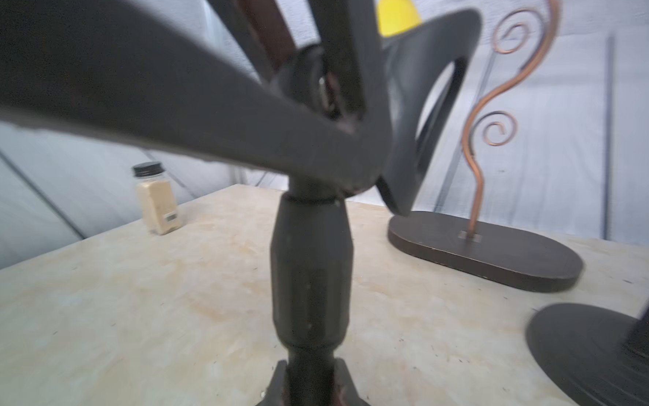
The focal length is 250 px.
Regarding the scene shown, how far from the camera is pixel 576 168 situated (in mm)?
393

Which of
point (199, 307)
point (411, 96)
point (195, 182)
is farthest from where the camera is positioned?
point (195, 182)

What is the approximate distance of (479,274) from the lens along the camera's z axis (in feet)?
0.946

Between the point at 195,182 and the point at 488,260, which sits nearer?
the point at 488,260

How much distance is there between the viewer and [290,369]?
0.076 m

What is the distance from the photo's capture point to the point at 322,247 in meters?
0.063

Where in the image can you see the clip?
[421, 104]

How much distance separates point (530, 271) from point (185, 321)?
1.175 ft

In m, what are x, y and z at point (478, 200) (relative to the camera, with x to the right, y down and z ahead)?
(0.197, -0.002, 0.329)

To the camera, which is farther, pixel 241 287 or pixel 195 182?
pixel 195 182

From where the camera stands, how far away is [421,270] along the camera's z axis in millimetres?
301

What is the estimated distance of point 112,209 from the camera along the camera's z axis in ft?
1.391

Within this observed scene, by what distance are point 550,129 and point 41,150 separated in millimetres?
755

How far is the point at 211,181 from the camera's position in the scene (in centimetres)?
61.2

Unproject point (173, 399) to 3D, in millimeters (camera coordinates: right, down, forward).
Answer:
(-108, 131, 161)

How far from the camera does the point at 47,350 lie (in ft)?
0.641

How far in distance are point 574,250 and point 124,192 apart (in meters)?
0.717

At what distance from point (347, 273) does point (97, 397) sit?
225 millimetres

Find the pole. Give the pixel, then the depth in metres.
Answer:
(311, 287), 0.065 metres
